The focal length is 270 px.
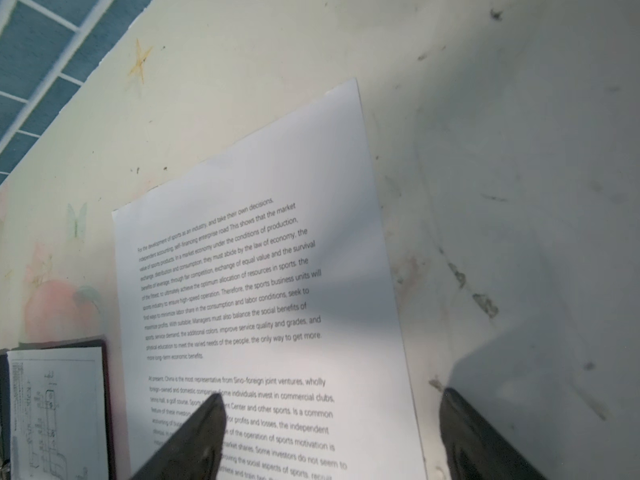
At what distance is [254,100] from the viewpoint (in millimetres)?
148

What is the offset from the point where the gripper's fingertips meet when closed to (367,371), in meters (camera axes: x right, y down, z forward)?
(0.017, -0.004, 0.015)

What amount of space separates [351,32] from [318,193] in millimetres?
67

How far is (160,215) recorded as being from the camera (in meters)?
0.185

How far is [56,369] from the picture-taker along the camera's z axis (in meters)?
0.250

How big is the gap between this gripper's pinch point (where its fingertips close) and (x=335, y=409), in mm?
26

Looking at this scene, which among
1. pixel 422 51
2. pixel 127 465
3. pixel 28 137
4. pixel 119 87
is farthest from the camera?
pixel 28 137

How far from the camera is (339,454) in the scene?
0.364 ft

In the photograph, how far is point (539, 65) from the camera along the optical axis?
0.279ft

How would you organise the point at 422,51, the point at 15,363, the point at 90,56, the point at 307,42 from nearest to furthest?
1. the point at 422,51
2. the point at 307,42
3. the point at 90,56
4. the point at 15,363

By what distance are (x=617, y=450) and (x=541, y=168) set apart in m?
0.078

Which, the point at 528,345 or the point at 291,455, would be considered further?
the point at 291,455

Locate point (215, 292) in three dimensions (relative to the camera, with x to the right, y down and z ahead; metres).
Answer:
(-0.059, 0.029, 0.154)

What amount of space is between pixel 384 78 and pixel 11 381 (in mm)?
466

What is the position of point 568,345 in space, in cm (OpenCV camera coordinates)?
(7.4, 3.0, 7.7)

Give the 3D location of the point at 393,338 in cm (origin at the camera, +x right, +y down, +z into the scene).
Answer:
(2.9, 3.6, 10.3)

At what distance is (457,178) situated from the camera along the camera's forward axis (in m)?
0.095

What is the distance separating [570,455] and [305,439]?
0.096 m

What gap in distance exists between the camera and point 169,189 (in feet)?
0.596

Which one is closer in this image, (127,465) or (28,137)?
(127,465)

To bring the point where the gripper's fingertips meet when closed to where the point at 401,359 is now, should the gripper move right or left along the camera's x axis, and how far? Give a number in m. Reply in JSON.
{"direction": "right", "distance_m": 0.029}

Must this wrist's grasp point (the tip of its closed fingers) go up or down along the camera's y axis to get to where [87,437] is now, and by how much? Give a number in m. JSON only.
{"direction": "down", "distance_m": 0.095}

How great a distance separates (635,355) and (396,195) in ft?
0.266

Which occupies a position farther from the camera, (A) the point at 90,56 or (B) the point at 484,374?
(A) the point at 90,56

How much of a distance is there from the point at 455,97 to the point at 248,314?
128mm

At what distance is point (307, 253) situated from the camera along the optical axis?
0.125m

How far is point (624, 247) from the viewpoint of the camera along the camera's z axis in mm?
72
